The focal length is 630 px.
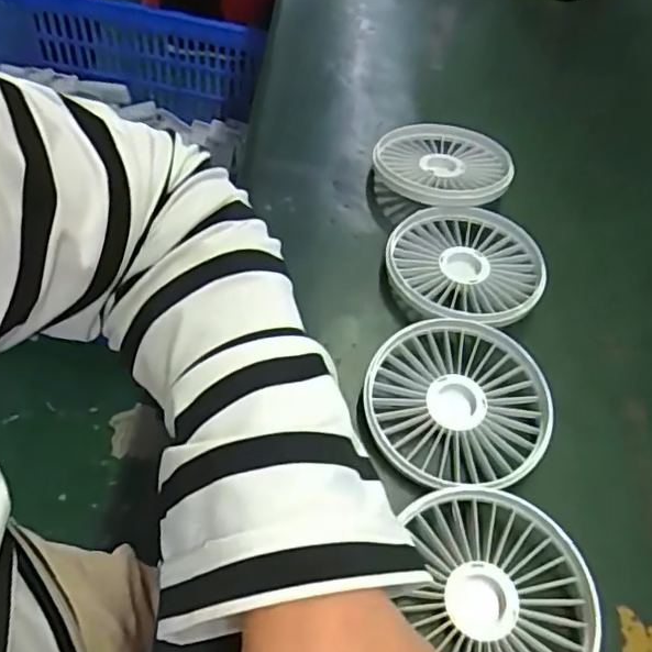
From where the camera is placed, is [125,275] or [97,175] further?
[125,275]

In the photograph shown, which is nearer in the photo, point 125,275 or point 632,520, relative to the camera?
point 125,275

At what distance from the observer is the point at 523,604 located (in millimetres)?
253

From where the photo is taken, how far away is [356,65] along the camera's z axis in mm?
486

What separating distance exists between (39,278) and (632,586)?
27.2cm

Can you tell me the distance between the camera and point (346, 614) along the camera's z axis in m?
0.185

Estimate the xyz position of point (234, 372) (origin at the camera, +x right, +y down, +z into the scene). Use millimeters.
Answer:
(-33, 17, 226)

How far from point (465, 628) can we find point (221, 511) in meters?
0.116

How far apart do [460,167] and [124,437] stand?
84.8cm

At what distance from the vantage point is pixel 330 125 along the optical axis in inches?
18.39

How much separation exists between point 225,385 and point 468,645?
140mm

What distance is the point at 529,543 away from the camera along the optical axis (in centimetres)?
27.0

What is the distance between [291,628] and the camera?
18.0cm

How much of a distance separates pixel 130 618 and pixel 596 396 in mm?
294

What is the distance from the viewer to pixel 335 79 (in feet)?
1.588

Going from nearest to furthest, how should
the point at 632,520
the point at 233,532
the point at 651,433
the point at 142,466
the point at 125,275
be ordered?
the point at 233,532 < the point at 125,275 < the point at 632,520 < the point at 651,433 < the point at 142,466

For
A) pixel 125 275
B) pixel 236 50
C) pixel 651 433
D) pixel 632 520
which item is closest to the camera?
pixel 125 275

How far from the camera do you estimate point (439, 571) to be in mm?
257

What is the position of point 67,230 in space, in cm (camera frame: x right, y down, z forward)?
(-9.0, -3.4, 22.0)

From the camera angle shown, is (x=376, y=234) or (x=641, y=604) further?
(x=376, y=234)

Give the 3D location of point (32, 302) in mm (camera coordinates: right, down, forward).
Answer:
(-104, -8, 222)

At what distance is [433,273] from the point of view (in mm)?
359

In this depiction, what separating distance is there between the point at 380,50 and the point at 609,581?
1.324 ft
